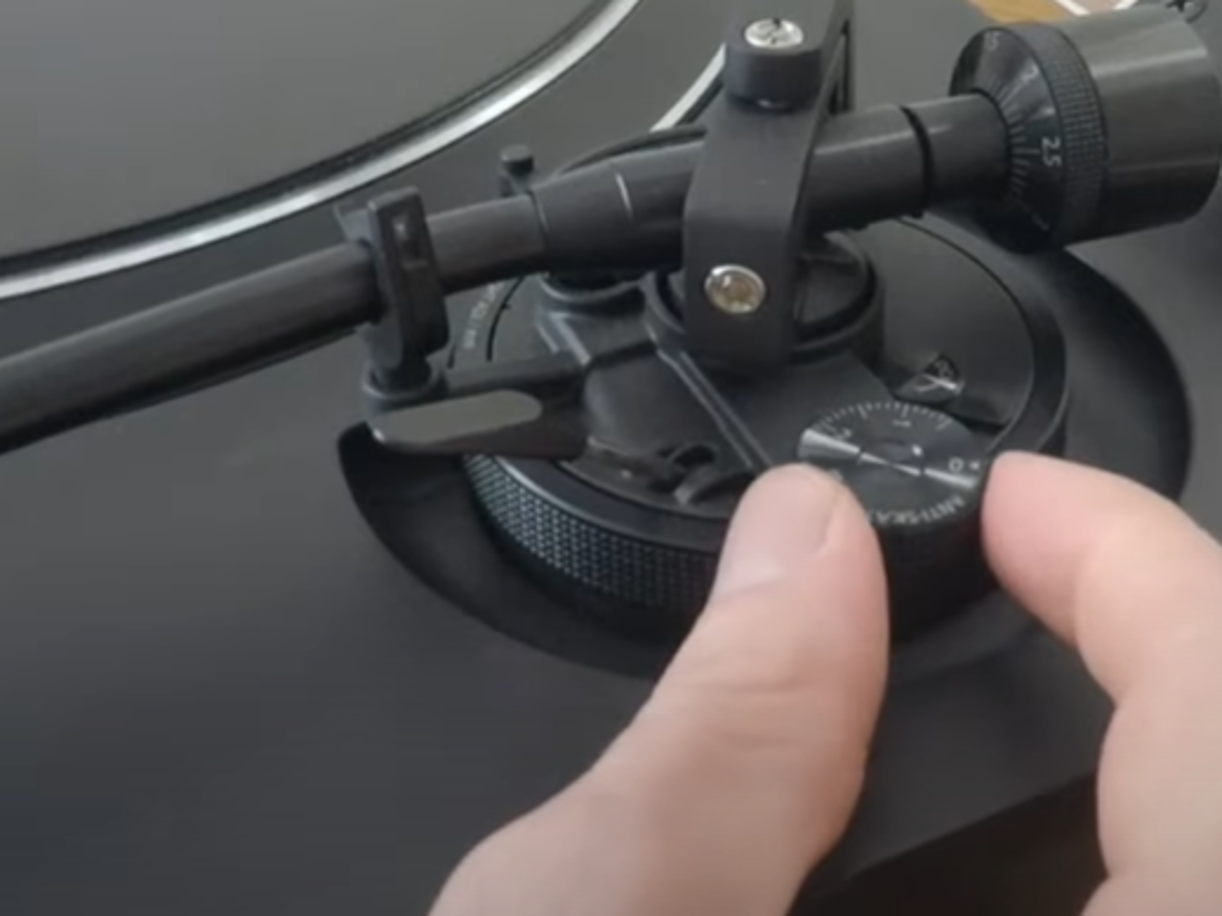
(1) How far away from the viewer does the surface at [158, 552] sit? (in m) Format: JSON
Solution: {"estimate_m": 0.420}
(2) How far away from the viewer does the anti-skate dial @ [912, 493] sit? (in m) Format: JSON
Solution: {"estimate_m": 0.398}
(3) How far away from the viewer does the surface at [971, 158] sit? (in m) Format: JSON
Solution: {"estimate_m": 0.435}
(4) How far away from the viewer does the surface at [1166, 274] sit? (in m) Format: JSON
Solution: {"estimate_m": 0.474}
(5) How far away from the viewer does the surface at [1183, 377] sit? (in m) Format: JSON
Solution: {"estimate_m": 0.452}
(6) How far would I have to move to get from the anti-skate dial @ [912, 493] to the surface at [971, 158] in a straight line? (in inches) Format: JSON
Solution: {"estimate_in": 2.3}
